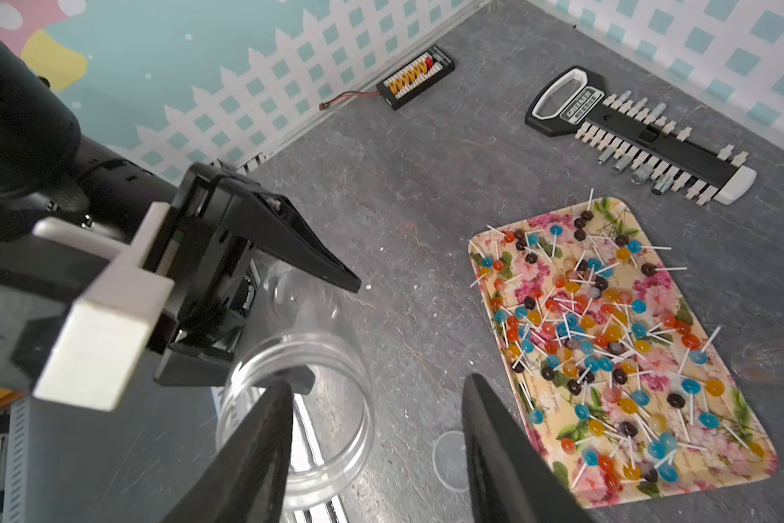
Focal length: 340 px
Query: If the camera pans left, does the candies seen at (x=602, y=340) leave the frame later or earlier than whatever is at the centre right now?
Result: earlier
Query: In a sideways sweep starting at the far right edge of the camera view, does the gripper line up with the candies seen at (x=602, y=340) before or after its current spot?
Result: before
